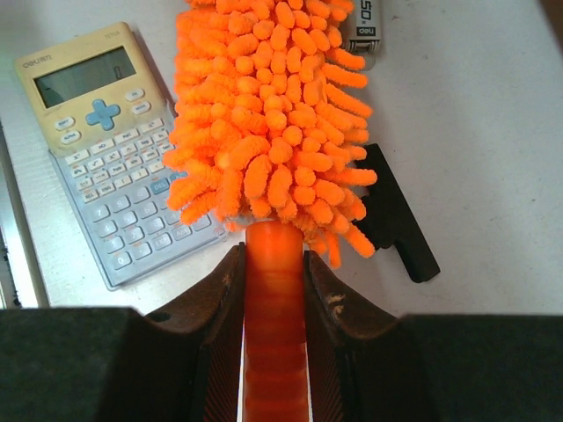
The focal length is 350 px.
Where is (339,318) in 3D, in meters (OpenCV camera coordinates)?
(0.013, 0.023, 0.077)

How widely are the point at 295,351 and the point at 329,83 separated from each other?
10.9 cm

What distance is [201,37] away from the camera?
0.435ft

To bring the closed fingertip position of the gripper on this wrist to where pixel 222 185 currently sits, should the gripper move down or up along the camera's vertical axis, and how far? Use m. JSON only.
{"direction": "up", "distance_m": 0.028}

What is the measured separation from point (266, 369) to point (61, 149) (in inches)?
7.32

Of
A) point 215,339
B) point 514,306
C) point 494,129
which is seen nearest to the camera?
point 215,339

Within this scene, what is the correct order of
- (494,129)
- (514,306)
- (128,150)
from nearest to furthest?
(128,150) < (514,306) < (494,129)

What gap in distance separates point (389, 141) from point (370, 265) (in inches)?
3.62

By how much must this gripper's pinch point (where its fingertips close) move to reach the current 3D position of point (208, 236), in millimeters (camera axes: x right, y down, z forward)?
(-42, -4, 64)

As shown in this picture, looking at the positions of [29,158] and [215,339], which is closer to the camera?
[215,339]

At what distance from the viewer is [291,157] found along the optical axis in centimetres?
13.0

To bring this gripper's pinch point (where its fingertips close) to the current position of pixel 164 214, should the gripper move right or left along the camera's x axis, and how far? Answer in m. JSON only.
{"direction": "left", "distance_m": 0.070}

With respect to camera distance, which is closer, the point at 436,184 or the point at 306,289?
the point at 306,289

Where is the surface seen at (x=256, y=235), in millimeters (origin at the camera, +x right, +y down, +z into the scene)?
(-9, 8, 131)

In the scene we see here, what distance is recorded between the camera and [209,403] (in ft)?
0.218

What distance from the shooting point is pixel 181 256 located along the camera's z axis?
0.712ft

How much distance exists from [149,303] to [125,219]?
5.5 centimetres

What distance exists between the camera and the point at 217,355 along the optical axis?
0.070 m

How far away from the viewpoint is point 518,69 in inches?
10.84

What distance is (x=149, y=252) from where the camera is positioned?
0.208 metres

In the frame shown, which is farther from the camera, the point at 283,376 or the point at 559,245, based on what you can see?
the point at 559,245

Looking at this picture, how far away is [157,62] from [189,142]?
15.3 centimetres

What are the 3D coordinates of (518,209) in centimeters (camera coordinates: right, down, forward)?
(17.6, -0.4, 25.5)

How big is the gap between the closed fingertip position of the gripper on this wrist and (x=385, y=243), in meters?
0.101

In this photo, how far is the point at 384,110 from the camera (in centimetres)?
25.7

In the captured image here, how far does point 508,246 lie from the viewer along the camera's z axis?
0.250m

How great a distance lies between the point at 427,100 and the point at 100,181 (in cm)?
23.6
